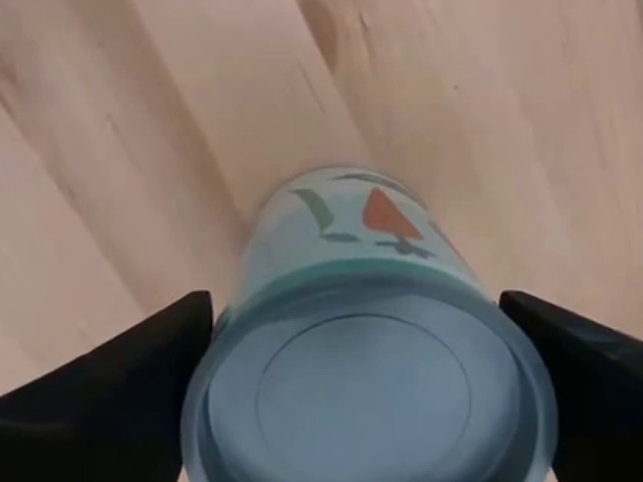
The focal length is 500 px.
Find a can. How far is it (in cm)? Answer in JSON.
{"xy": [369, 392], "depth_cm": 8.8}
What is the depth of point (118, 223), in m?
0.152
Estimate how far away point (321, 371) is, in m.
0.086
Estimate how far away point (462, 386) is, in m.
0.087
